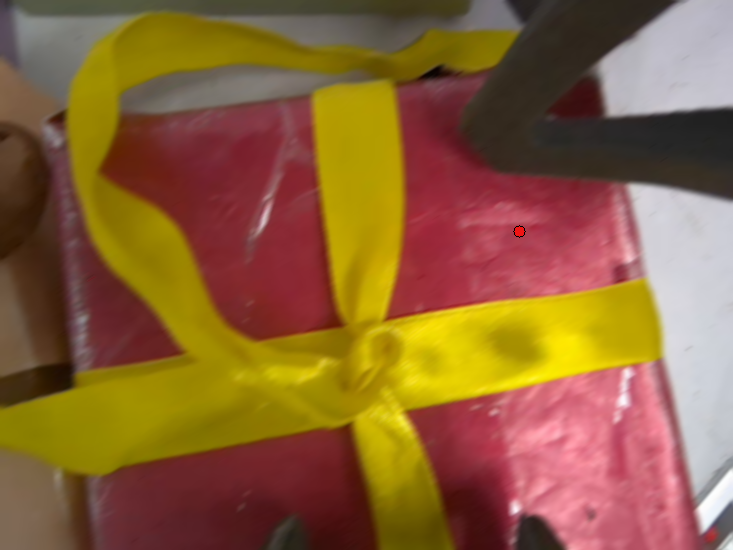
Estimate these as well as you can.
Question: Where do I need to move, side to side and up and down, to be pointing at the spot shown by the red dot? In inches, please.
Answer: 0.9 to the right; 1.9 up

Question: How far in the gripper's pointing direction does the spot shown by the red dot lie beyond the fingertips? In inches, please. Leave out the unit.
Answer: 1.6

